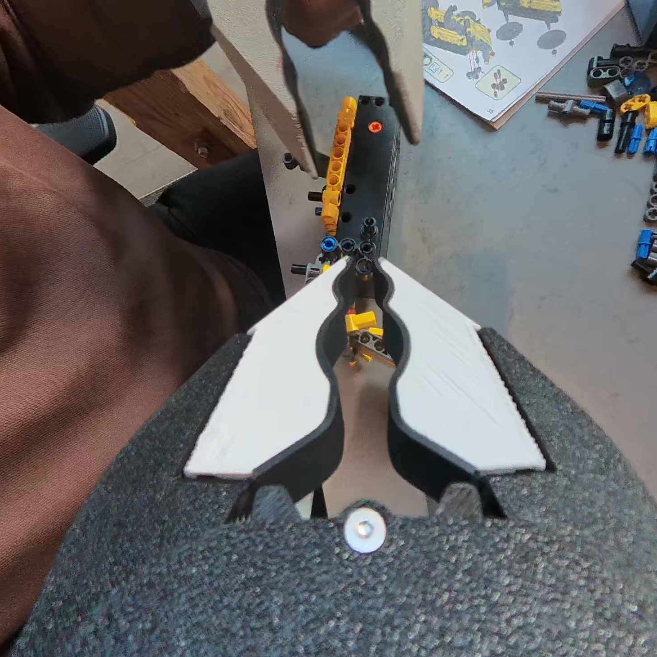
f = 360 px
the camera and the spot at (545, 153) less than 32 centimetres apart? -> yes
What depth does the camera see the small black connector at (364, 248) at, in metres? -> I'd say 0.152 metres.
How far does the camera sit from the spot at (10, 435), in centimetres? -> About 22.3 centimetres from the camera.
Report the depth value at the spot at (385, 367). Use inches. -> Close to 9.3 inches.
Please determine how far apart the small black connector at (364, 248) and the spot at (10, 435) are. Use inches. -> Estimated: 8.6 inches.
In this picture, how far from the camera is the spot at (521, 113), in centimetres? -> 21.1 centimetres, roughly.
